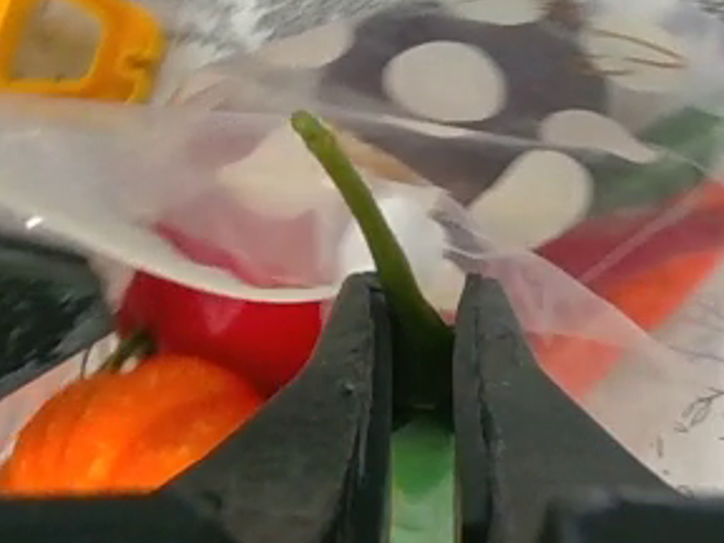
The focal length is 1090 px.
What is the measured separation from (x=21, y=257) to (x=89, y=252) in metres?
0.018

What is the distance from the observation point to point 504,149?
245 millimetres

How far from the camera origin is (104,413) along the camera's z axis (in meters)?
0.231

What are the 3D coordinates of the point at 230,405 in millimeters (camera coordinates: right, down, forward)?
(-27, 27, 228)

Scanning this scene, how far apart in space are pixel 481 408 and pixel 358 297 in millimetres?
39

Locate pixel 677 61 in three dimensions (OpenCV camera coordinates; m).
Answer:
(0.093, -0.062, 0.312)

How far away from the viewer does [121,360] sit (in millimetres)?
242

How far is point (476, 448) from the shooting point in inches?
3.52

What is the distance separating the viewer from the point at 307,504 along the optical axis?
0.254 feet

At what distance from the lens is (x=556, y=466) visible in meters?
0.083

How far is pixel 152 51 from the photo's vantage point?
0.371m

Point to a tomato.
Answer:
(227, 325)

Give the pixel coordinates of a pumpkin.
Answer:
[124, 431]

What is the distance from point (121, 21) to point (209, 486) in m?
0.313

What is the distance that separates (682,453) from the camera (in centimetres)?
32.2
